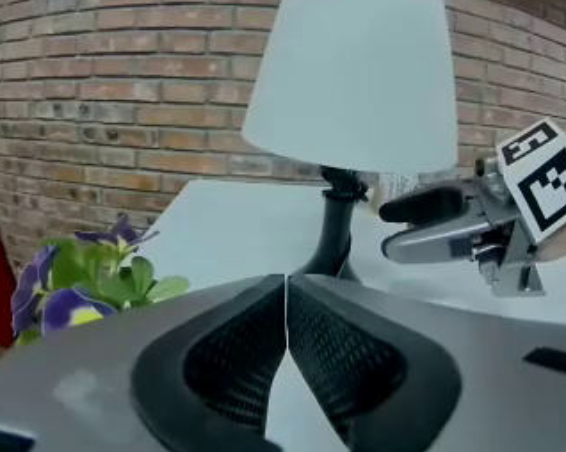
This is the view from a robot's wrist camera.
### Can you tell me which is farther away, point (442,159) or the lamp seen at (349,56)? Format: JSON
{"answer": "point (442,159)"}

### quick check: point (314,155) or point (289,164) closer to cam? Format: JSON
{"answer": "point (314,155)"}

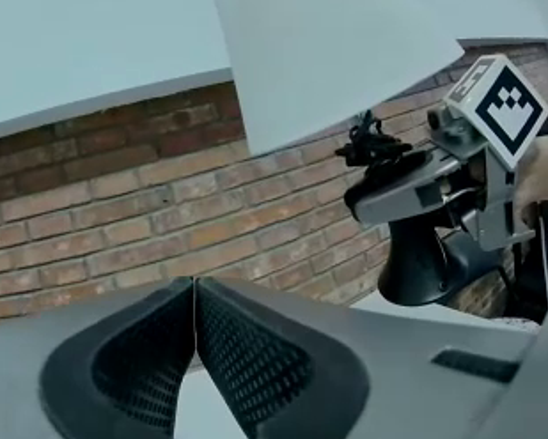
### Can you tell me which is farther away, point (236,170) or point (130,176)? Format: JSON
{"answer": "point (236,170)"}

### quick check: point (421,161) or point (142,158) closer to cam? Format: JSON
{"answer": "point (421,161)"}

